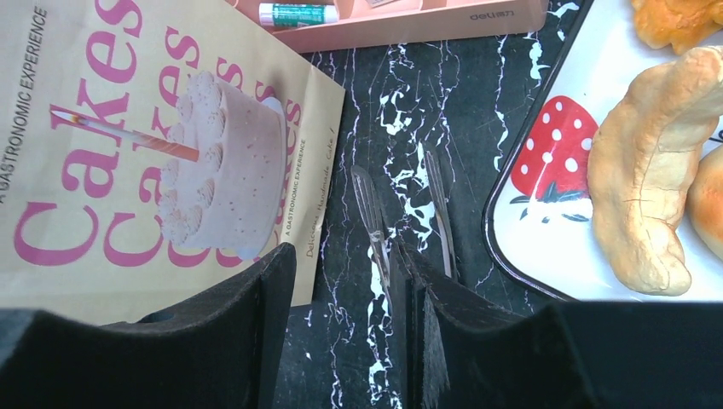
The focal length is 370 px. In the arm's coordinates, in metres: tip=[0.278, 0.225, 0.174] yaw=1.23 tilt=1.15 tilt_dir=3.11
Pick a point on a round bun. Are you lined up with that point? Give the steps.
Round bun: at (703, 212)
Where the gripper would land if lowered straight down: (464, 262)
Error right in the image ≈ 0.135 m
Error up in the image ≈ 0.020 m
Image right, in the arm's axes = (cos(yaw), sin(yaw)) = (cos(1.23), sin(1.23)) = (0.334, 0.942)
Image up, in the arm's axes = (-sin(yaw), cos(yaw)) = (-0.942, 0.334)
Move = error right × image right + error up × image up = 0.135 × (0.334, 0.942) + 0.020 × (-0.942, 0.334) = (0.026, 0.134) m
Target = tip + move = (0.278, 0.225) + (0.026, 0.134) = (0.304, 0.359) m
Length of the move = √(0.026² + 0.134²) = 0.136 m
Lined up (within 0.02 m)? 0.136 ≥ 0.02, so no
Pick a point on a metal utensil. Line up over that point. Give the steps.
Metal utensil: at (430, 158)
Where the gripper would land if lowered straight down: (464, 262)
Error right in the image ≈ -0.023 m
Error up in the image ≈ 0.085 m
Image right, in the arm's axes = (cos(yaw), sin(yaw)) = (cos(1.23), sin(1.23)) = (0.334, 0.942)
Image up, in the arm's axes = (-sin(yaw), cos(yaw)) = (-0.942, 0.334)
Move = error right × image right + error up × image up = -0.023 × (0.334, 0.942) + 0.085 × (-0.942, 0.334) = (-0.088, 0.007) m
Target = tip + move = (0.278, 0.225) + (-0.088, 0.007) = (0.190, 0.232) m
Length of the move = √((-0.088)² + 0.007²) = 0.088 m
Lined up before moving (within 0.02 m)? 0.088 ≥ 0.02, so no
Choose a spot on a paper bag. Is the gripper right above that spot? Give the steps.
Paper bag: at (169, 123)
Where the gripper would land if lowered straight down: (464, 262)
Error right in the image ≈ -0.118 m
Error up in the image ≈ 0.079 m
Image right, in the arm's axes = (cos(yaw), sin(yaw)) = (cos(1.23), sin(1.23)) = (0.334, 0.942)
Image up, in the arm's axes = (-sin(yaw), cos(yaw)) = (-0.942, 0.334)
Move = error right × image right + error up × image up = -0.118 × (0.334, 0.942) + 0.079 × (-0.942, 0.334) = (-0.114, -0.085) m
Target = tip + move = (0.278, 0.225) + (-0.114, -0.085) = (0.164, 0.140) m
Length of the move = √((-0.114)² + (-0.085)²) = 0.142 m
Lined up (within 0.02 m)? 0.142 ≥ 0.02, so no
